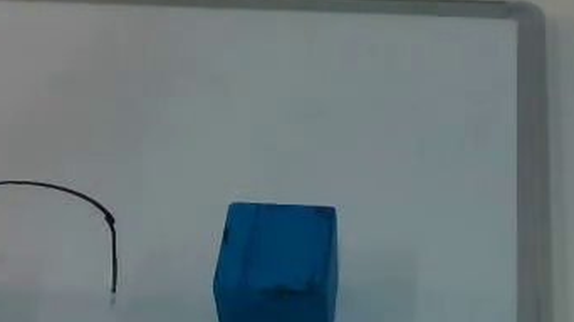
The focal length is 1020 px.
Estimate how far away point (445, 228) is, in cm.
51.0
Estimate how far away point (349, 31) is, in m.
0.615
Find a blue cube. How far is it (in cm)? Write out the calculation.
Position in the image: (277, 267)
Edges: (215, 277), (336, 282)
Span in the image = sqrt((336 - 215)**2 + (282 - 277)**2) = 121 px
Actual span ~ 5.2 cm
Depth = focal length * actual span / span in the image = 1020 * 5.2 / 121 = 43.8 cm
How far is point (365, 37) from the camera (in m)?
0.611
